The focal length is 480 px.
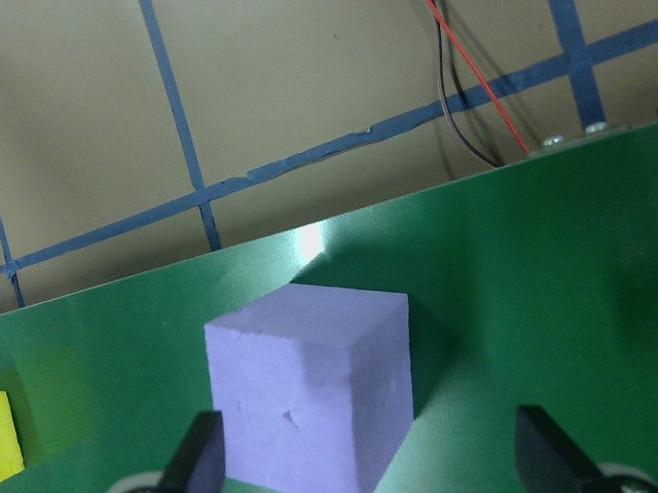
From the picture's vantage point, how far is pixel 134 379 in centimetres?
28.7

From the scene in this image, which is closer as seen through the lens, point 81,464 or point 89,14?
point 81,464

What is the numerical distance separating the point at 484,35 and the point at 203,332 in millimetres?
211

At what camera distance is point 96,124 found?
36.2 centimetres

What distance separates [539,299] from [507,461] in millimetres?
68

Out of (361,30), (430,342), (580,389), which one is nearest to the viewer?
(580,389)

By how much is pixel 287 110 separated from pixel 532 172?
16.3 centimetres

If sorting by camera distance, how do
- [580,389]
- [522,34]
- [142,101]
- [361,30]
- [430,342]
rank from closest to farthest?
[580,389], [430,342], [522,34], [361,30], [142,101]

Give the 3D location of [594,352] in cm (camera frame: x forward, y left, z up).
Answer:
(17.2, -9.5, -3.9)

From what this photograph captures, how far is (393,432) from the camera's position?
0.189 m

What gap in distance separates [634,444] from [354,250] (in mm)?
127

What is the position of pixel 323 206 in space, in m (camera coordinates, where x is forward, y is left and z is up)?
(0.288, 0.006, 0.024)

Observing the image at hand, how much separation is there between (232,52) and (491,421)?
0.255m

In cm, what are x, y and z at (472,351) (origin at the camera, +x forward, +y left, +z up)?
(19.2, -5.6, -4.3)

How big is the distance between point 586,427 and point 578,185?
9.0 centimetres

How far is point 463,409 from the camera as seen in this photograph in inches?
7.76

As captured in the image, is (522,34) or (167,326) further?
(167,326)

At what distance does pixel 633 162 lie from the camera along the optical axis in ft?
0.518

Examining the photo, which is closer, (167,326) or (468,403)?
(468,403)

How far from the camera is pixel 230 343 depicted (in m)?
0.179

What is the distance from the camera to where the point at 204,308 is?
0.839 feet

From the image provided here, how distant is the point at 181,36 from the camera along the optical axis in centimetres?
31.5

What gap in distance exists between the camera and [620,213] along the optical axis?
16.2 cm
